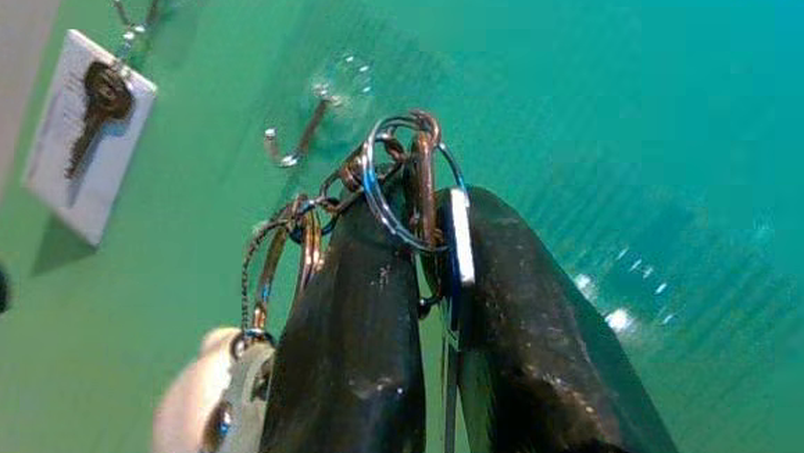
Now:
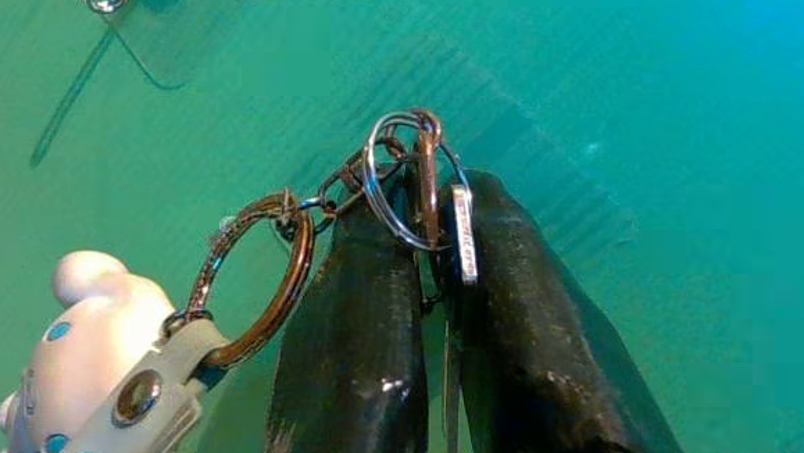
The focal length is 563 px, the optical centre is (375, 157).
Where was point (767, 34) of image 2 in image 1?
out of view
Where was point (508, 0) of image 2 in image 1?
[645, 108]
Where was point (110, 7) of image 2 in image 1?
[293, 161]
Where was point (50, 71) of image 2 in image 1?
[247, 217]
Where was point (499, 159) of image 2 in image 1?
[666, 251]
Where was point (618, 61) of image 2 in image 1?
[768, 148]
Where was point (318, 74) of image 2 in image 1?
hidden
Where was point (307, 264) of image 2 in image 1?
on the gripper
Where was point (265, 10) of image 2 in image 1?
hidden
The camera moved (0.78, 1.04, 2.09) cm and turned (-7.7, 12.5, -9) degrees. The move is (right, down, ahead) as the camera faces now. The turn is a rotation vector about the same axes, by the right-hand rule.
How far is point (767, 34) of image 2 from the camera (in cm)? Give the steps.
Match in image 1: out of view, so can't triangulate
Depth by eye ≈ 9.4 cm
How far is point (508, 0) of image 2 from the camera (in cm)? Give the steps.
Match in image 1: (645, 108)
Lens distortion: small
With the camera's turn undone = (645, 108) rotated by (7.7, -12.5, 9) degrees = (519, 69)
Disparity in y = 69 - 0 = 69 px
Pixels from centre = 69 - 157 = -88 px
Depth = (focal length × move down - pixels from centre × move ahead) / disparity = (563 × 1.04 - (-88) × 2.09) / 69 = (585.52 - (-183.92)) / 69 = 769.44 / 69 = 11.2 cm
